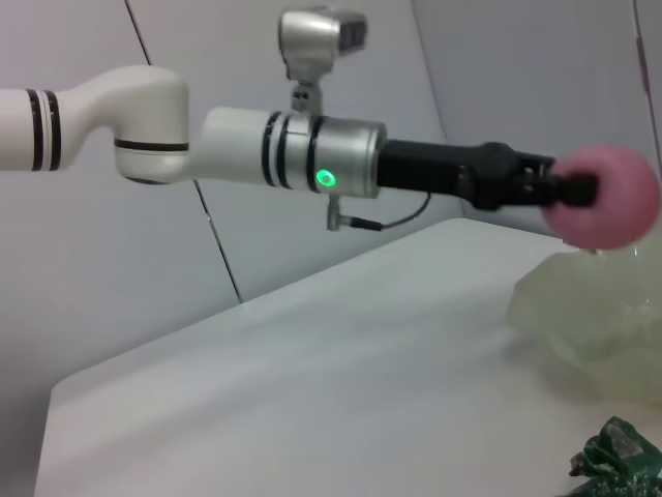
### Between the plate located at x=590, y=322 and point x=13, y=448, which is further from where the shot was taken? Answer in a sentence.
The farther one is point x=13, y=448.

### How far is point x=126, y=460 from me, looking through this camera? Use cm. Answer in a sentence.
I'd say 54.2 cm.

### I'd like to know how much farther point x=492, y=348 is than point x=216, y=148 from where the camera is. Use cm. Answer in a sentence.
It's 7.8 cm farther away.

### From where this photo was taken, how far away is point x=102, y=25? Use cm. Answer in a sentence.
I'd estimate 73.8 cm.

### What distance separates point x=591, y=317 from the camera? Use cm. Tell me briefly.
Somewhere near 50.9 cm.

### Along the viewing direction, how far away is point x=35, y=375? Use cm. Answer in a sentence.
I'd estimate 77.6 cm.

